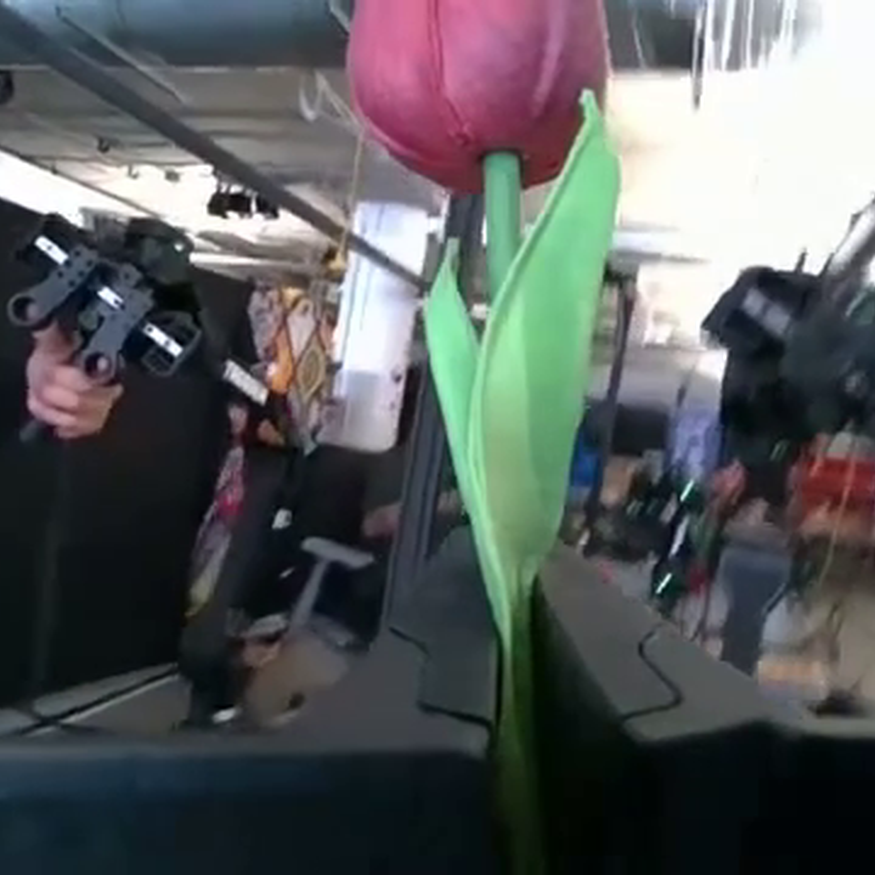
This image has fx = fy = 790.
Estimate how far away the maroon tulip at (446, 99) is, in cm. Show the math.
Physical size: about 3.0 cm
Opposite edges: (351, 99), (579, 99)
Apparent size = 579 - 351 = 228 px
Distance = focal length * physical size / apparent size = 790 * 3.0 / 228 = 10.4 cm
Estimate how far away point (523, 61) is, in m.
0.096
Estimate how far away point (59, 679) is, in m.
2.973
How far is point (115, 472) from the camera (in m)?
3.071
